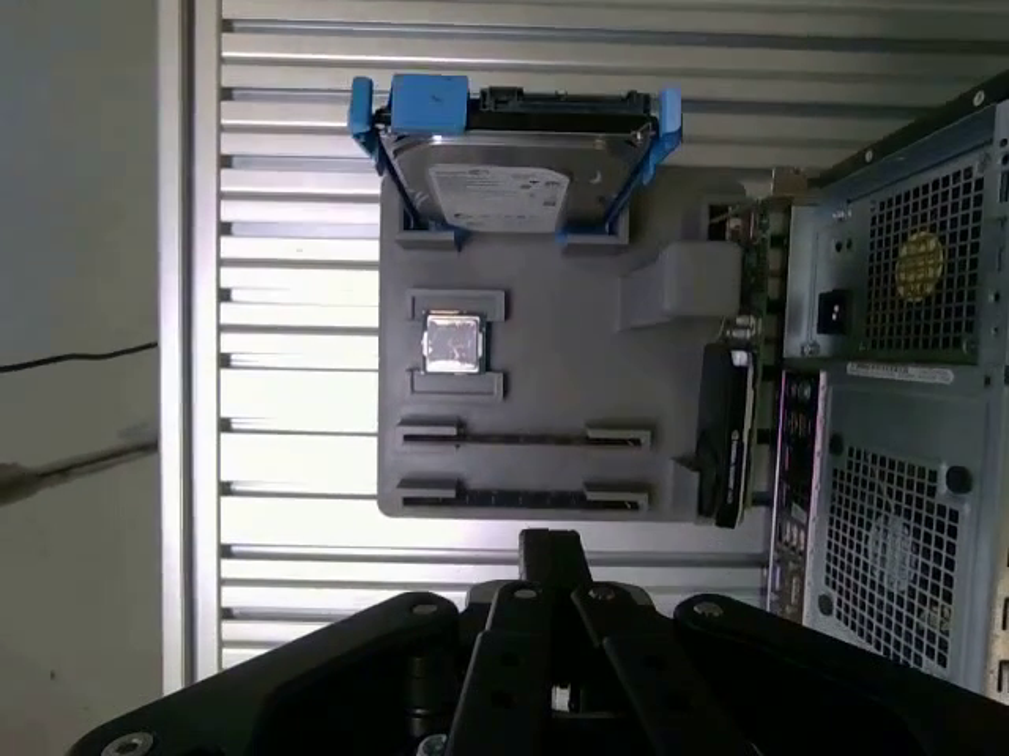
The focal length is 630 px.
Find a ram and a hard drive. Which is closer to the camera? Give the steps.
Ram: pixel (521, 500), depth ≈ 36.8 cm
Hard drive: pixel (505, 180), depth ≈ 26.2 cm
Comparison: 26.2 < 36.8
Closer: hard drive
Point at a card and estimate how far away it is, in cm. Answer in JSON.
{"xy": [727, 433], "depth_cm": 30.2}
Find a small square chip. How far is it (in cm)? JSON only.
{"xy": [454, 339], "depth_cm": 35.5}
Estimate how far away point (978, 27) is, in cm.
36.8
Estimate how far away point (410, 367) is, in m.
0.36
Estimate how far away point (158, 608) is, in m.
1.18
